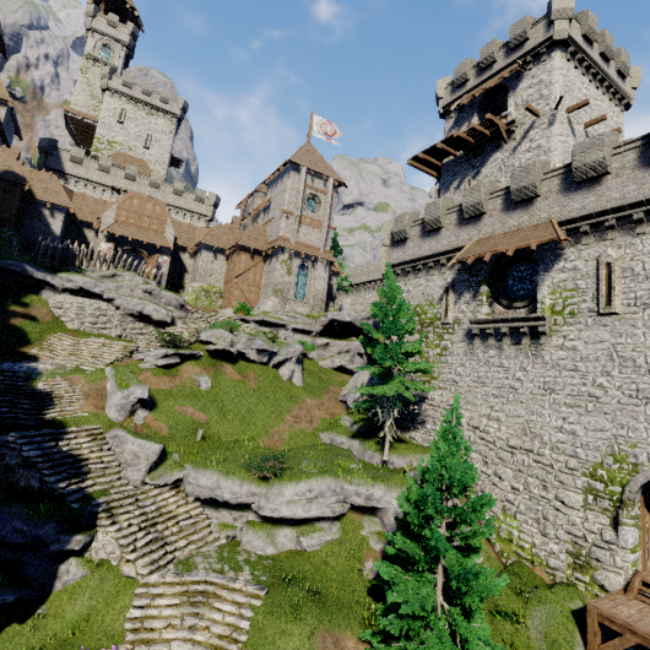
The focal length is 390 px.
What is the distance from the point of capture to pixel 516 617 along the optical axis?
45.1 ft

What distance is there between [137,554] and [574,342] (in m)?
19.1

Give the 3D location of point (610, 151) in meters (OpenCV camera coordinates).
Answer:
(12.11, -7.40, 16.29)

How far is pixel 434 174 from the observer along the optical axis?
1391 inches

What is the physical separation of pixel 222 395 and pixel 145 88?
2110 inches

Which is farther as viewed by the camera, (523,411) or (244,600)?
(523,411)

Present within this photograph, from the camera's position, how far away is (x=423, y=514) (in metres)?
12.0

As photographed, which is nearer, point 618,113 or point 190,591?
point 190,591

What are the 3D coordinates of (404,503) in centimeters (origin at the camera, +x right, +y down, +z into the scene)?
(242, 542, 1232)

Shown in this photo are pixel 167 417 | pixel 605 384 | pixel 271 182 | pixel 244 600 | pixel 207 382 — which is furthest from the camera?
pixel 271 182

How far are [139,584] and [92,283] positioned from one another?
2094 cm

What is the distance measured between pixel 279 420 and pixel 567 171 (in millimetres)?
20505

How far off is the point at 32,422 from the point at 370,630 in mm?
16164

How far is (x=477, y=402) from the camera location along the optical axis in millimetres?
20708

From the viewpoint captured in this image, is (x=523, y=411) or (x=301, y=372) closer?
(x=523, y=411)

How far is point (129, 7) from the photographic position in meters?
57.0

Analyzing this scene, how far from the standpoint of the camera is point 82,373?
21.7 metres

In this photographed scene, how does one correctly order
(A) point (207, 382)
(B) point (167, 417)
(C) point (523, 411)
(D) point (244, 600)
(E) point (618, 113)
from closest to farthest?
(D) point (244, 600)
(C) point (523, 411)
(B) point (167, 417)
(A) point (207, 382)
(E) point (618, 113)

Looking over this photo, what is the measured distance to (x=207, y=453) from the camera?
20.1m

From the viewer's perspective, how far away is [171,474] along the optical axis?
58.7 ft

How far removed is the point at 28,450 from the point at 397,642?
14636mm

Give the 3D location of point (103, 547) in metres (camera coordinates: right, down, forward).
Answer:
(-7.96, 7.96, 14.56)

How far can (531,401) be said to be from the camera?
60.0 feet
